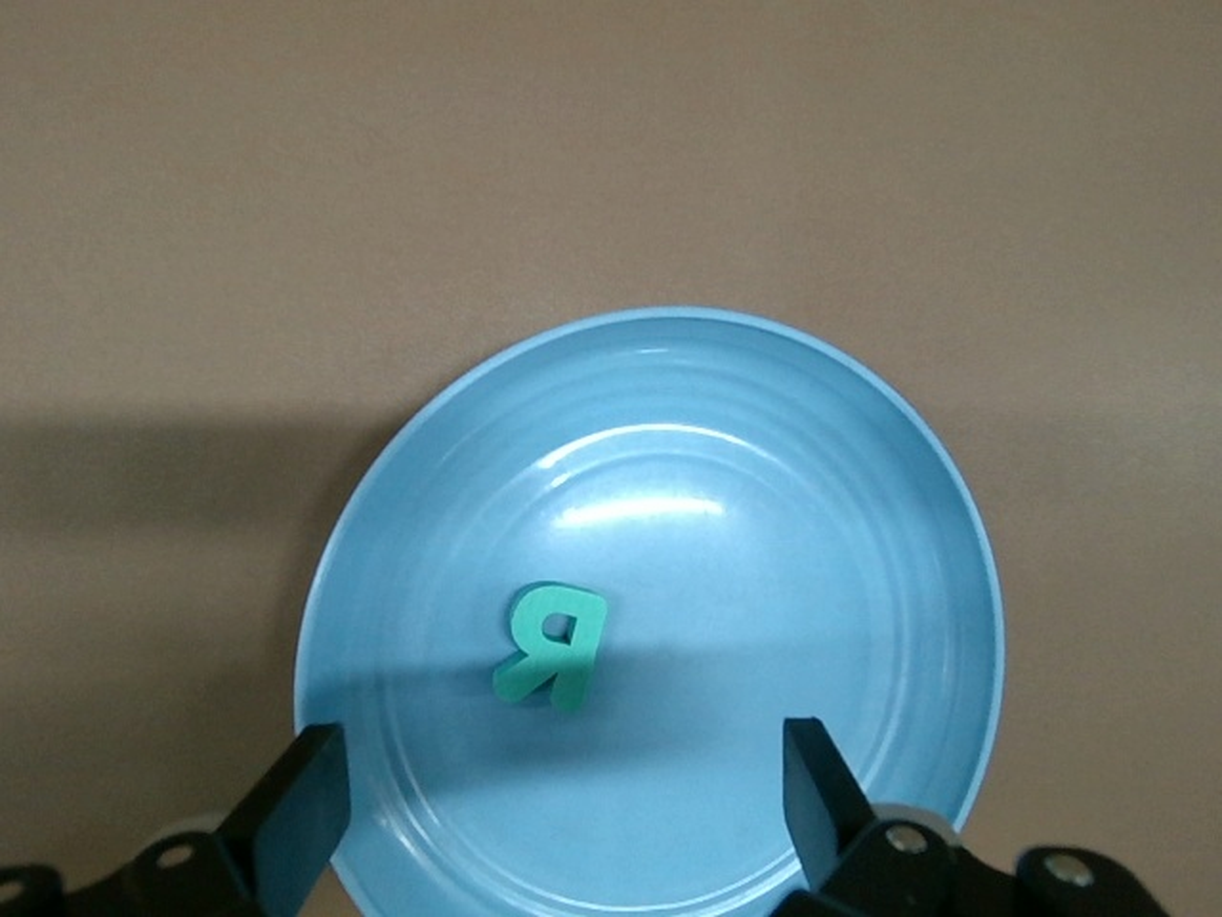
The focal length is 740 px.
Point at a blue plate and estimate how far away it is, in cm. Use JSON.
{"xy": [715, 478], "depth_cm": 21.9}
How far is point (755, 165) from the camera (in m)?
0.225
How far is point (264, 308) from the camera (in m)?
0.195
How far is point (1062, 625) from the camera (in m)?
0.252
